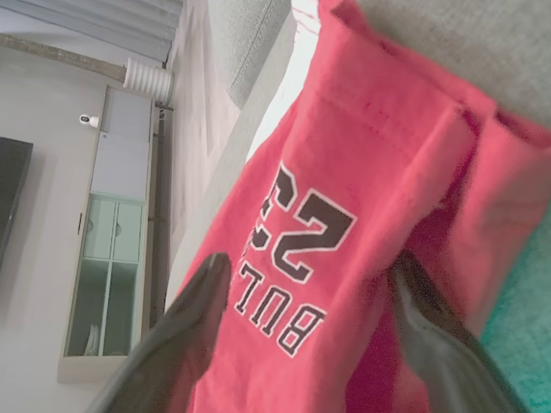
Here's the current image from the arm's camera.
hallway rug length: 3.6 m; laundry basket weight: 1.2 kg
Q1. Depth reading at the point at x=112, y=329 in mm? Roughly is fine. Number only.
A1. 2028

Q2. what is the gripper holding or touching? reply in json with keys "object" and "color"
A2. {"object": "bulls garment", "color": "red"}

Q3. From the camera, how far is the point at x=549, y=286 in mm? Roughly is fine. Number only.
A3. 73

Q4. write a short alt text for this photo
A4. gripper over sports clothing in a living room

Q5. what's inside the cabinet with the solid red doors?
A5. the cabinet doors aren't red, they're white and glass

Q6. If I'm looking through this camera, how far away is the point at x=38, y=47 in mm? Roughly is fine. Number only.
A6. 3156

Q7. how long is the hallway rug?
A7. the hallway rug is 3.6 m long.

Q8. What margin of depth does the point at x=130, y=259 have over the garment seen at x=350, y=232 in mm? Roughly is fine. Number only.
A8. 2161

